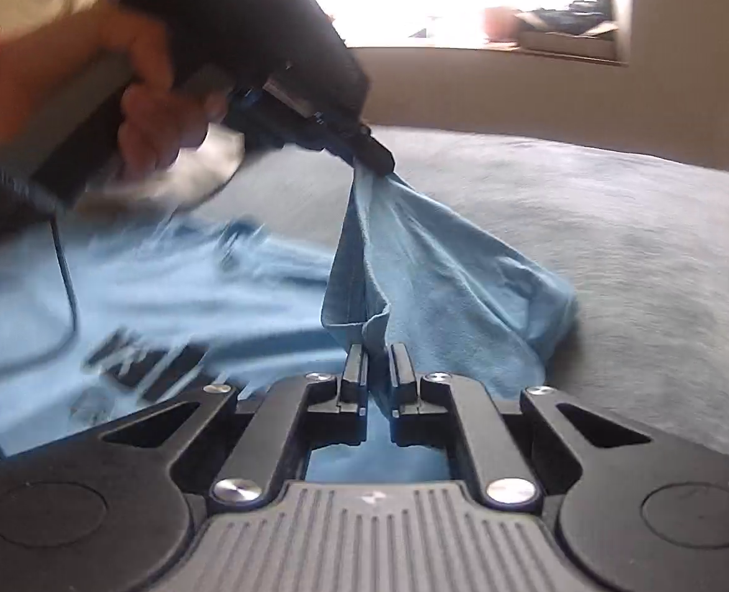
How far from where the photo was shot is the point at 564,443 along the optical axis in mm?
70

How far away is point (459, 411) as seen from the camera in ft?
0.283

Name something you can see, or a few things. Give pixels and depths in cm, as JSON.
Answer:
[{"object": "blue t-shirt", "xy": [217, 293], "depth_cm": 34.8}]

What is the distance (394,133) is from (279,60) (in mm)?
649

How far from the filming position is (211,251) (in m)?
0.409

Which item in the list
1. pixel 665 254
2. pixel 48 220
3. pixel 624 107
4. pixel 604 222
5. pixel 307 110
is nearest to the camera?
pixel 307 110

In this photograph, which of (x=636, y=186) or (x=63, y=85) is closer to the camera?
(x=63, y=85)

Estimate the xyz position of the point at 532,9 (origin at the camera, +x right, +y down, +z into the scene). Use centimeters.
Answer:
(62.1, -103.9, 139.5)

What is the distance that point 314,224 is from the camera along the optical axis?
1.511 ft

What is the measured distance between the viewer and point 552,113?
1.320 metres

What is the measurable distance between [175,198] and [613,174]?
22.71 inches

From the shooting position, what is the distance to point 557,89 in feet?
4.209

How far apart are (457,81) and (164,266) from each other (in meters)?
1.320

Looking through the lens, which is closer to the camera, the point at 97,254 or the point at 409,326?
the point at 409,326

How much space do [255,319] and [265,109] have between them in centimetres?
15.4

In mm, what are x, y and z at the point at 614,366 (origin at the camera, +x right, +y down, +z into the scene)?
(155, 47, 260)

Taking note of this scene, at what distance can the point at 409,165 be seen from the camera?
619 mm

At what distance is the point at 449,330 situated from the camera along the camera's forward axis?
184 mm
